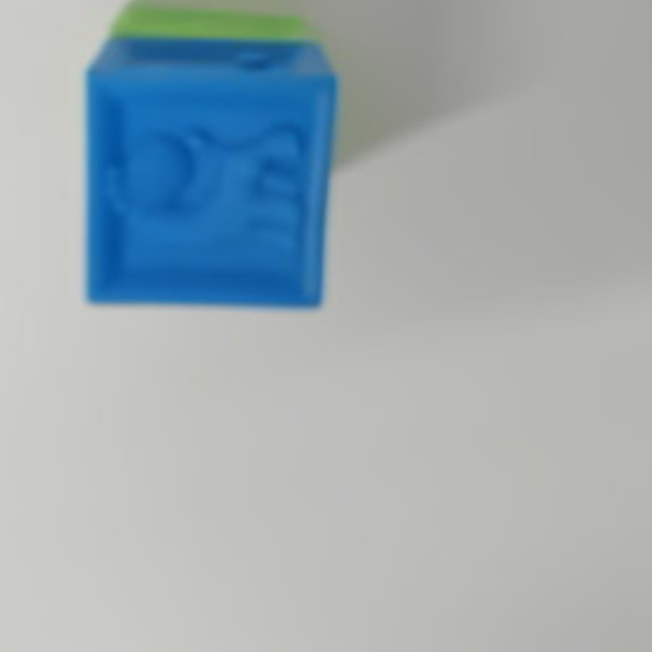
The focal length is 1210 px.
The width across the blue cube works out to 52 mm.
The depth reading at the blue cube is 264 mm.
